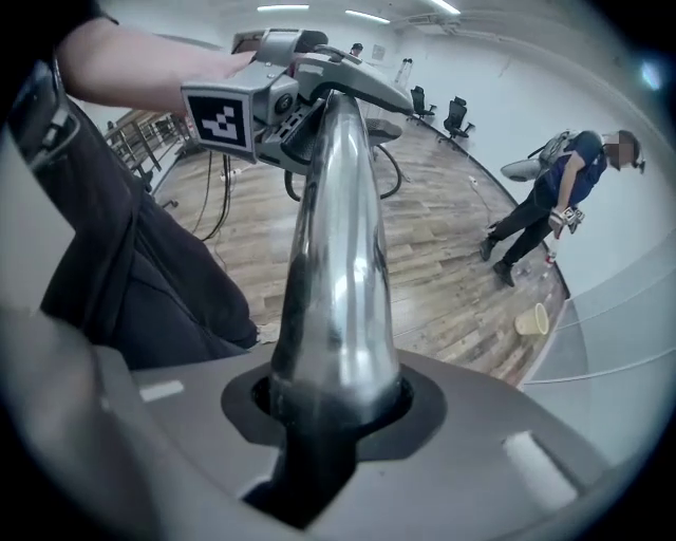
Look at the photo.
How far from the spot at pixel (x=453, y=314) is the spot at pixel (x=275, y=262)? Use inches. Looks like 50 inches.
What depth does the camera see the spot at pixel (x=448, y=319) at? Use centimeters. 93 centimeters.
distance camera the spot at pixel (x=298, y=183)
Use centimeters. I'd estimate 140 centimeters.
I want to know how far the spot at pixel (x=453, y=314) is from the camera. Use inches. About 37 inches from the camera.
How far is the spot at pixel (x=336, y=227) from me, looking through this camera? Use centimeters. Looks like 7 centimeters.
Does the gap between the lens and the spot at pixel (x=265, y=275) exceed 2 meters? No.
